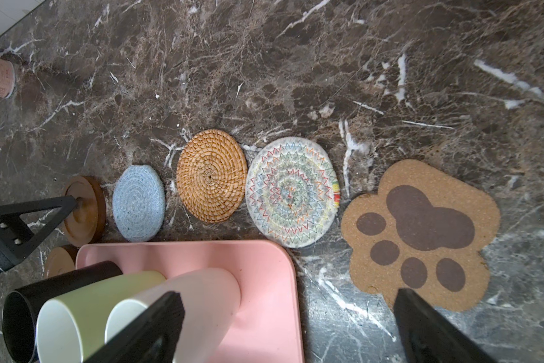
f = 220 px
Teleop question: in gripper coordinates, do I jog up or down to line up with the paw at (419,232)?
down
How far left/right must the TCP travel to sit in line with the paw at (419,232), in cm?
right by 11.1
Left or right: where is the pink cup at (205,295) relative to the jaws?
left
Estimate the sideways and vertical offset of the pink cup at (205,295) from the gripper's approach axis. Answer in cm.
left by 8.0; down by 10.0
